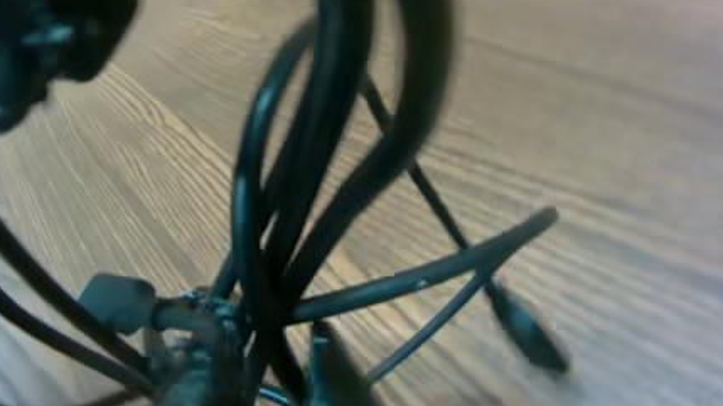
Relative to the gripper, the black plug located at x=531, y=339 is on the right.
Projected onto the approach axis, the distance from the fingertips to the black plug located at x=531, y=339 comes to 11.9 centimetres.
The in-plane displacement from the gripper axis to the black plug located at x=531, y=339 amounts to 11.4 centimetres to the right and 11.3 centimetres down.
